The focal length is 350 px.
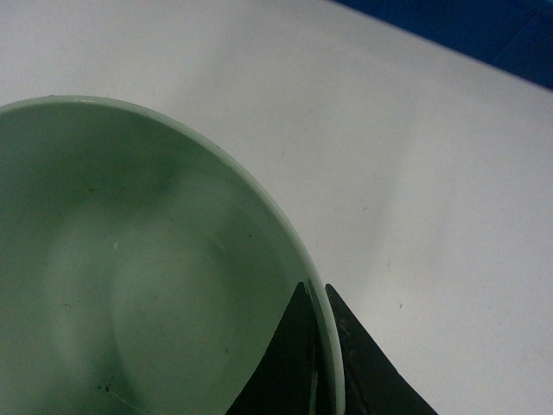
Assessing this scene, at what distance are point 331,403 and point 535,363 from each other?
0.186 m

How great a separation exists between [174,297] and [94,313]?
0.030 metres

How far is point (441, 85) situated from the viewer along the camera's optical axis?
260 mm

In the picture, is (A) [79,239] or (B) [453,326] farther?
(B) [453,326]

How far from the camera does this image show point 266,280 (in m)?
0.107

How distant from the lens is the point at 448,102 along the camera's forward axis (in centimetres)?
25.5

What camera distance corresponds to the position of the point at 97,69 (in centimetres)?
22.7

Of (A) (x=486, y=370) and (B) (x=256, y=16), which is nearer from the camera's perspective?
(A) (x=486, y=370)

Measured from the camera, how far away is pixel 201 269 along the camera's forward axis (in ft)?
0.391

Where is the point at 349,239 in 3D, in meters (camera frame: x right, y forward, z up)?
(0.039, 0.208, -0.013)

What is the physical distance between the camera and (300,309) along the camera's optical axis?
80mm

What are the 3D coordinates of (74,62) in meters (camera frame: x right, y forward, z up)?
(-0.136, 0.227, 0.101)

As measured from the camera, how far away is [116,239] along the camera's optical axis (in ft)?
0.400

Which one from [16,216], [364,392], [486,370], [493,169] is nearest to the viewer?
[364,392]

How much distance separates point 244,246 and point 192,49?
0.190 m

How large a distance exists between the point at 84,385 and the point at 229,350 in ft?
0.175

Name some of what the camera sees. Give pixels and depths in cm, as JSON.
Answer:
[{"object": "green bowl", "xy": [130, 277], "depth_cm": 12.3}]

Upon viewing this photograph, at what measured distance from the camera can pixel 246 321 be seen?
115 mm
